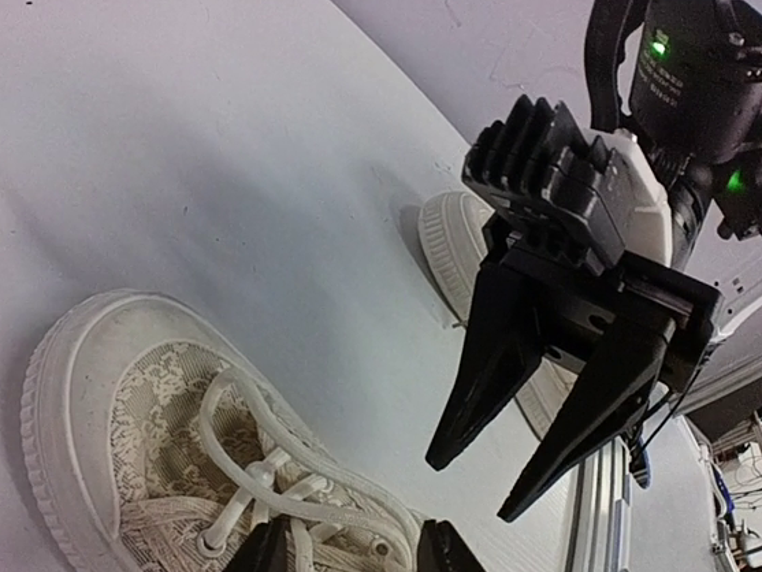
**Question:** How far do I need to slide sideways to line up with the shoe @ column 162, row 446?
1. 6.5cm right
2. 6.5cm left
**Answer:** 2

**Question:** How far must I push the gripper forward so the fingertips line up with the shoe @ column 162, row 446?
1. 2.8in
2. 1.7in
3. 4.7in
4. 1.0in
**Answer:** 2

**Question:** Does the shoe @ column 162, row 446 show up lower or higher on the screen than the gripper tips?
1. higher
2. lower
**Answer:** 1

